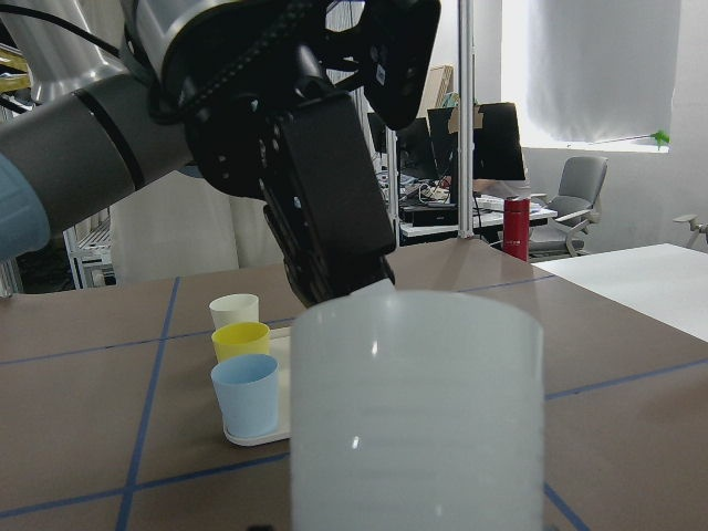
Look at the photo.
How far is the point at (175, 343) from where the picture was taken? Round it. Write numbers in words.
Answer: Eighty-nine centimetres
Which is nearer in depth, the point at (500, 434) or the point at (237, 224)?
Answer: The point at (500, 434)
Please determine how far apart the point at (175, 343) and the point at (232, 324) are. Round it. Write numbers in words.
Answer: Seventeen centimetres
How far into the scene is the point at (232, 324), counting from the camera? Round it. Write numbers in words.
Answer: Seventy-eight centimetres
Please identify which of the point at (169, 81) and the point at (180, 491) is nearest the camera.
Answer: The point at (169, 81)
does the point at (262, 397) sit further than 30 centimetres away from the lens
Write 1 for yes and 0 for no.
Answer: 1
